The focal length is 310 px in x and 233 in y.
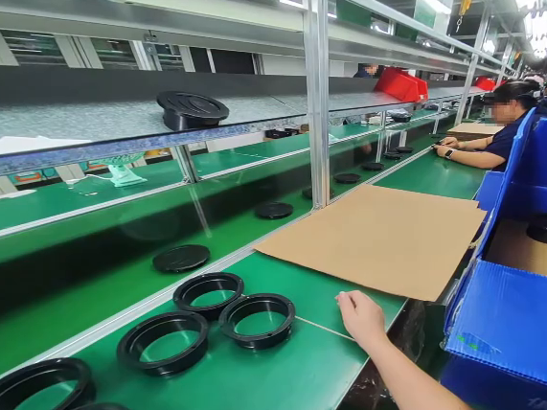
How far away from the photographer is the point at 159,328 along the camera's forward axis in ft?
1.796

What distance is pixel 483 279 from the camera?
1.097 ft

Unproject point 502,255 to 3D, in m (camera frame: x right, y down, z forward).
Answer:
(0.509, 0.147, 0.581)

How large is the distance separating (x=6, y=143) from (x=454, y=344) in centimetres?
60.9

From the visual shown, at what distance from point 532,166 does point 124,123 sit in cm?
85.5

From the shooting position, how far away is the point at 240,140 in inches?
162.62

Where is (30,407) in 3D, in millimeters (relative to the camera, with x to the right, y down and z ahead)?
(-323, 368, 467)

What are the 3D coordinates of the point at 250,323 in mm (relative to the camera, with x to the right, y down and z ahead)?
(-40, 286, 556)

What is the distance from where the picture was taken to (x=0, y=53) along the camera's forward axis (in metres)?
2.430

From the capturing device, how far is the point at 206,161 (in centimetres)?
340.7

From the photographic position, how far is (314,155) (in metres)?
0.901

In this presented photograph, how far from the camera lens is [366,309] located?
45.8cm

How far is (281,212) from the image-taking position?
0.992 metres

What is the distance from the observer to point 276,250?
1.296m
